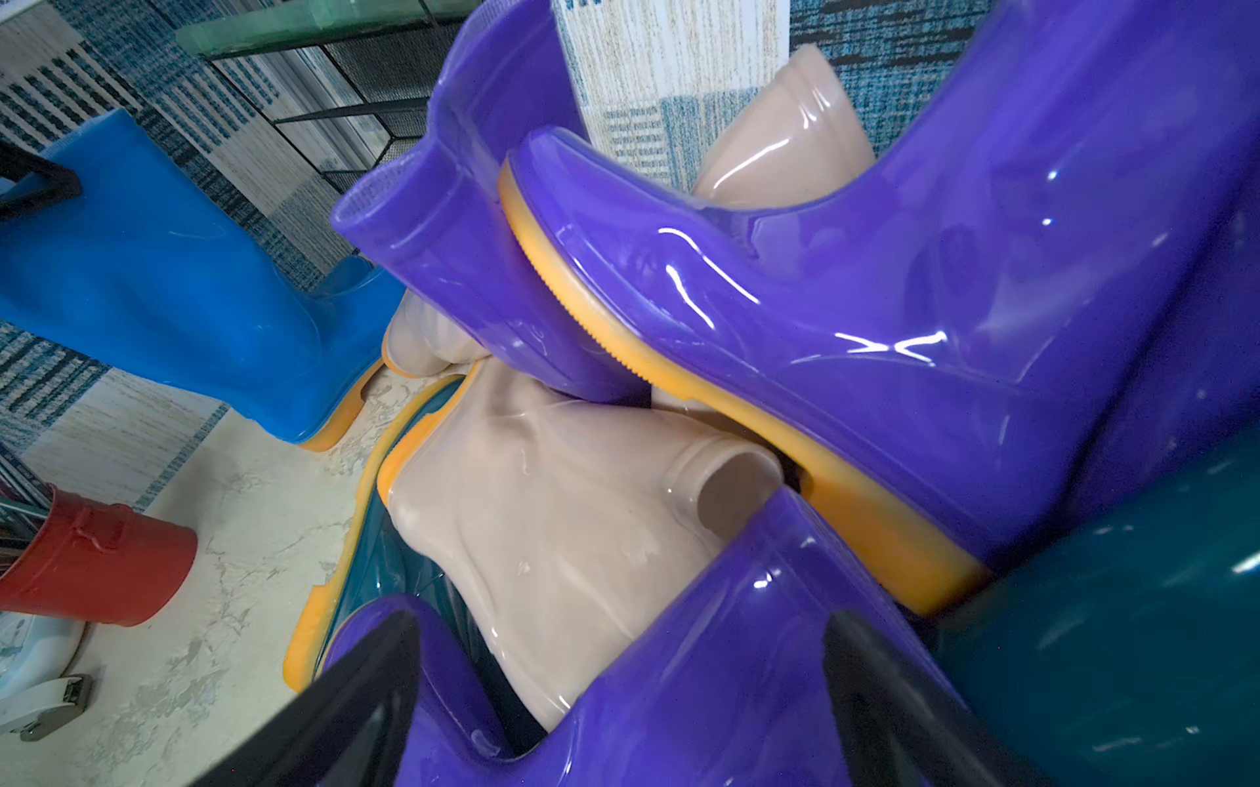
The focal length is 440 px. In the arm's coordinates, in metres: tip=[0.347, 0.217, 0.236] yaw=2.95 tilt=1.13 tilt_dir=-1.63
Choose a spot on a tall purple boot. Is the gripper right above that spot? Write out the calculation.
Tall purple boot: at (706, 709)
Where the gripper would land: (682, 681)
Gap right in the picture ≈ 0.007 m
Gap up in the picture ≈ -0.008 m
Picture right, in the arm's axes = (cos(yaw), sin(yaw)) = (cos(2.95), sin(2.95)) = (-0.982, 0.190)
Picture up, in the arm's axes = (-sin(yaw), cos(yaw)) = (-0.190, -0.982)
Move = gap right * picture right + gap up * picture up = 0.007 * (-0.982, 0.190) + (-0.008) * (-0.190, -0.982) = (-0.005, 0.009) m
New position = tip + move = (0.347, 0.217) + (-0.005, 0.009) = (0.342, 0.226) m
Length of the move = sqrt((-0.005)^2 + 0.009^2) = 0.010 m
Lined up (within 0.02 m)? 0.010 < 0.02, so yes
